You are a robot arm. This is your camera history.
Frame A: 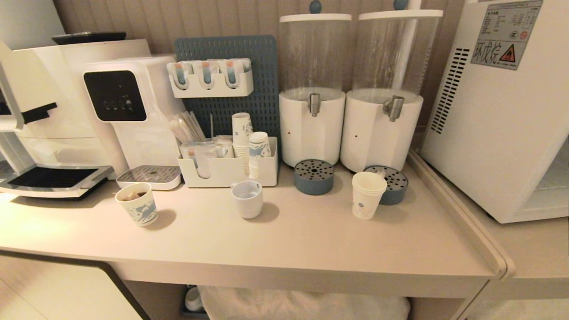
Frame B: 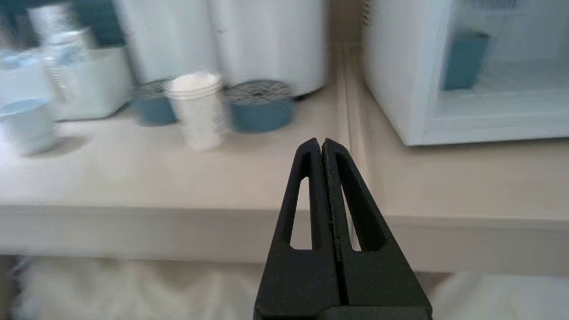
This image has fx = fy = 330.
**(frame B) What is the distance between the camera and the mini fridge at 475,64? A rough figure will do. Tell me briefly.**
The mini fridge at 475,64 sits about 47 cm away.

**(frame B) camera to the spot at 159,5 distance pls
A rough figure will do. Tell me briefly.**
I'd estimate 60 cm.

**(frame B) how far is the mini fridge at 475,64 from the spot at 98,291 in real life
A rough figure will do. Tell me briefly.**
Around 84 cm.

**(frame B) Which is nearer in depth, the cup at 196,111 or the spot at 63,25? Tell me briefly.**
The cup at 196,111 is closer to the camera.

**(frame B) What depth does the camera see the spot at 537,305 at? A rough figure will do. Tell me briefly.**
Depth: 54 cm.

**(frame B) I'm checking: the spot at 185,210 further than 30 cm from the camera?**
Yes

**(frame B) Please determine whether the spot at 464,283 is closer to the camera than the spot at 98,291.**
Yes

